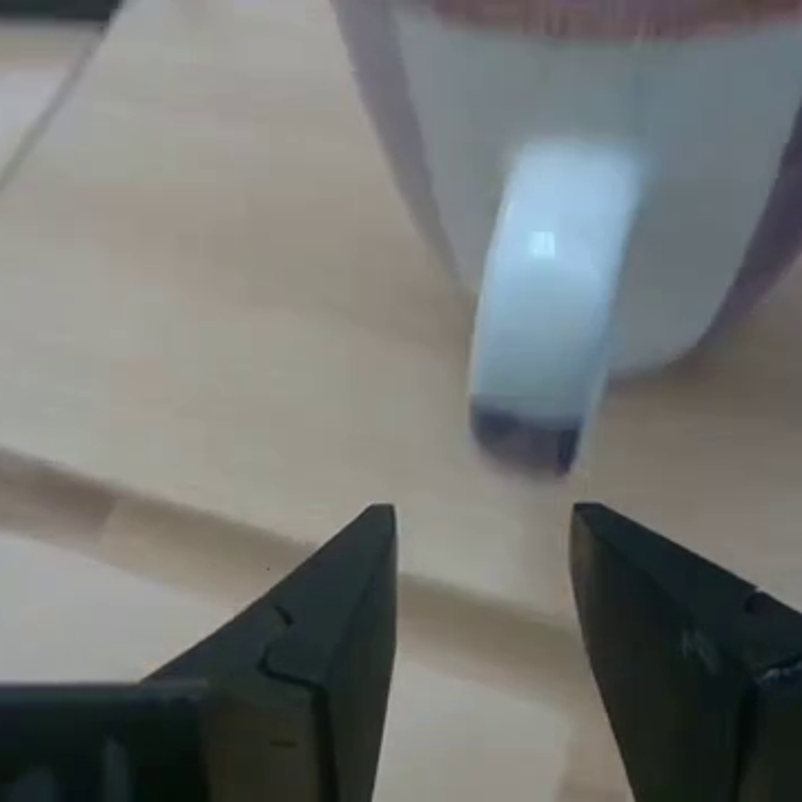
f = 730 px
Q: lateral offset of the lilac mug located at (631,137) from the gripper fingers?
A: It comes to 14 mm to the right.
